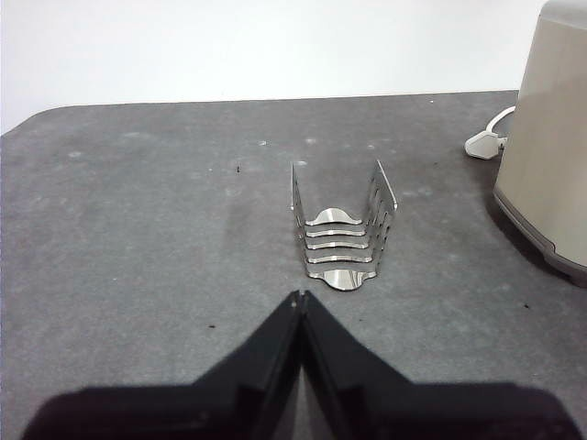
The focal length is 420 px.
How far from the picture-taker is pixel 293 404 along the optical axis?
111 mm

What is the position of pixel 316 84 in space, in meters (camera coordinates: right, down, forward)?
(0.028, -0.231, 0.709)

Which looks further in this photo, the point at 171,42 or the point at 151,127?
the point at 171,42

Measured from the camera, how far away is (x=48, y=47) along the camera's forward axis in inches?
25.59

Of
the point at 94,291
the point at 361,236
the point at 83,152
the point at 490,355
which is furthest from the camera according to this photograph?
the point at 83,152

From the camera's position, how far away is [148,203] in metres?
0.42

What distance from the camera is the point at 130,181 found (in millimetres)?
463

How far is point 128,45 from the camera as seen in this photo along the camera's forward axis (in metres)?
0.66

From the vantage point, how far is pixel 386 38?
0.68 meters

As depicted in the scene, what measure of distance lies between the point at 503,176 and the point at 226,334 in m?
0.28

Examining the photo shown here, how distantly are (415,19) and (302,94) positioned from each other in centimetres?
21.3

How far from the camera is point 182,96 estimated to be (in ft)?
2.31

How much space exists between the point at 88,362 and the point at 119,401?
0.779ft

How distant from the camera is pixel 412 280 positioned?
1.041 ft

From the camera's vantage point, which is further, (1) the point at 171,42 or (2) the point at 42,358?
(1) the point at 171,42

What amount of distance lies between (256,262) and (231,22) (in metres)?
0.47

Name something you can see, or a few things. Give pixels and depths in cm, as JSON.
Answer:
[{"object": "rack", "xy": [342, 227], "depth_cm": 37.8}]

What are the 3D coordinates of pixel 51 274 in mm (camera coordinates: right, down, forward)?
(-195, 43, 329)
